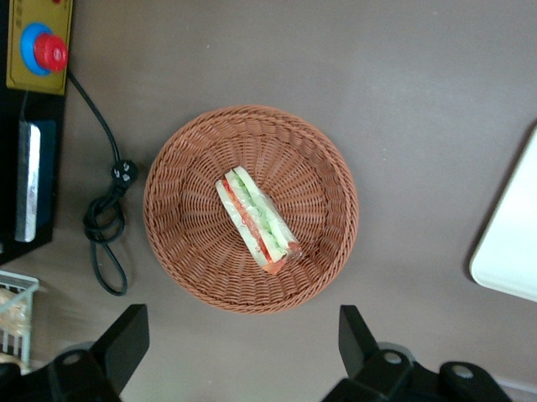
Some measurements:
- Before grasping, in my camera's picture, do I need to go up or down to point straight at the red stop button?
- up
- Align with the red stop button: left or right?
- left
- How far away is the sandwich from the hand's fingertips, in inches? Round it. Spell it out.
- ten inches
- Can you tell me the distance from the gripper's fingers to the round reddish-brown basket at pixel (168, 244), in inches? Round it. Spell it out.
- thirteen inches
